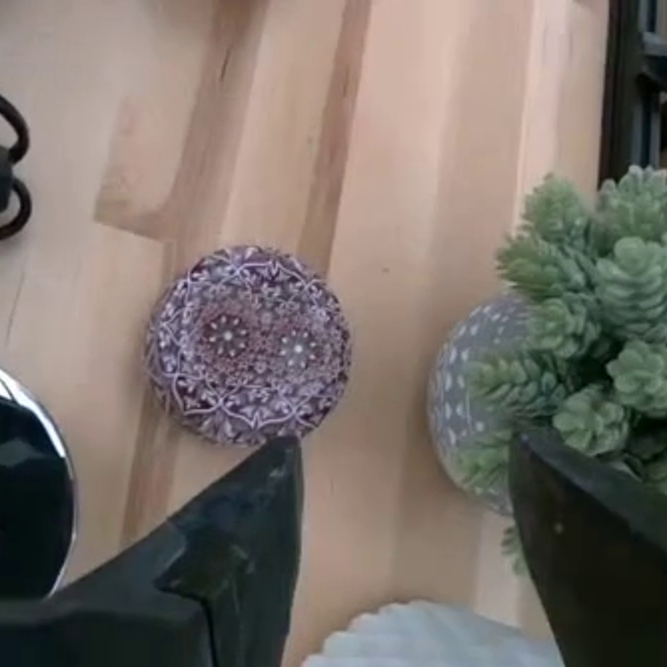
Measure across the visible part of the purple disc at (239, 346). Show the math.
Actual span ≈ 6.2 cm
Opposite edges: (146, 346), (350, 346)
Apparent span = 350 − 146 = 204 px
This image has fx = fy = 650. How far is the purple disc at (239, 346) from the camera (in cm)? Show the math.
Distance from the camera = focal length × actual span / apparent span = 650 × 6.2 / 204 = 19.8 cm
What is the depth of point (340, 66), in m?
0.264
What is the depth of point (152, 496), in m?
0.212
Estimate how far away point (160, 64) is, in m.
0.229
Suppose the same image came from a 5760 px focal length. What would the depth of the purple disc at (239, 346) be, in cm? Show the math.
Distance from the camera = focal length × actual span / apparent span = 5760 × 6.2 / 204 = 175.1 cm
